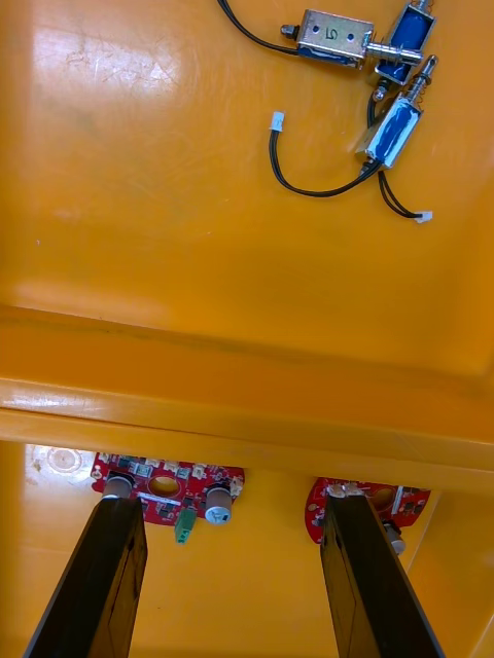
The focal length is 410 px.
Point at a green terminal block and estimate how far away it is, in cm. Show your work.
Location: (185, 519)
Endpoints: (178, 543), (190, 509)
Size in the image = sqrt((190 - 178)^2 + (543 - 509)^2) = 36 px
Physical size ≈ 2.2 cm
Distance from the camera = focal length * physical size / size in the image = 410 * 2.2 / 36 = 25.1 cm
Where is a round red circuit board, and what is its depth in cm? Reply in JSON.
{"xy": [401, 506], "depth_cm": 27.3}
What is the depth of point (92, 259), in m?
0.21
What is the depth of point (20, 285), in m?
0.22
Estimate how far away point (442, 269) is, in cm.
22.4
